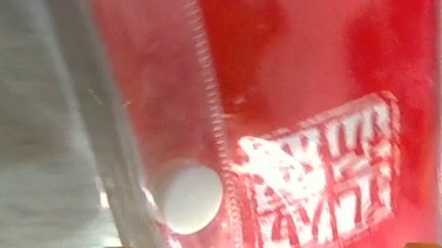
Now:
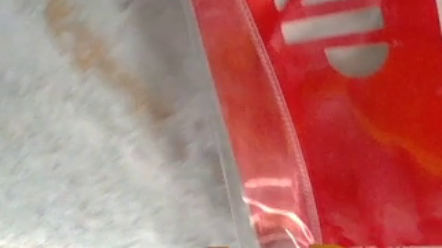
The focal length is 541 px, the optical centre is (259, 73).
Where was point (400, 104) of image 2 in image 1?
moved
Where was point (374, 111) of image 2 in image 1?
moved
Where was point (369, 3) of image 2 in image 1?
moved
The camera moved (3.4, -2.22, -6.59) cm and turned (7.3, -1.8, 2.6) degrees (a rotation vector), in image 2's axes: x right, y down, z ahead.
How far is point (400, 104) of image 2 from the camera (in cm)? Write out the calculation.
Match in image 1: it moved, so can't triangulate
Depth by eye ≈ 12.5 cm
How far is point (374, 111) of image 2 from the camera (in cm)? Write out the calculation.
Match in image 1: it moved, so can't triangulate
Depth by eye ≈ 12.6 cm
